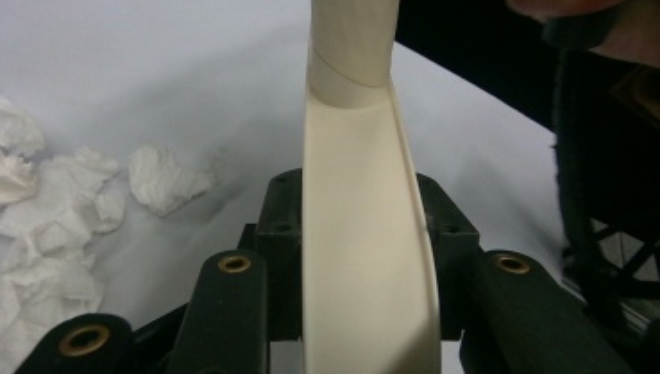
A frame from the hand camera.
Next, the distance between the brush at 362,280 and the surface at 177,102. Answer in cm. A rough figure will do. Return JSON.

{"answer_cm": 22}

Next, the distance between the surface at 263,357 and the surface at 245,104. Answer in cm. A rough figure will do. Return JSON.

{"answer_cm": 24}

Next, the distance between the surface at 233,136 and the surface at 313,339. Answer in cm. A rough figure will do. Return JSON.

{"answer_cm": 20}

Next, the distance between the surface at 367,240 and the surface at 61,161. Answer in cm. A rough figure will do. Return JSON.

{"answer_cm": 18}

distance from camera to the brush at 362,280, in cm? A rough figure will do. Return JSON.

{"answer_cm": 8}

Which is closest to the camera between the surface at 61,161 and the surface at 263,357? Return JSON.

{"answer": "surface at 263,357"}

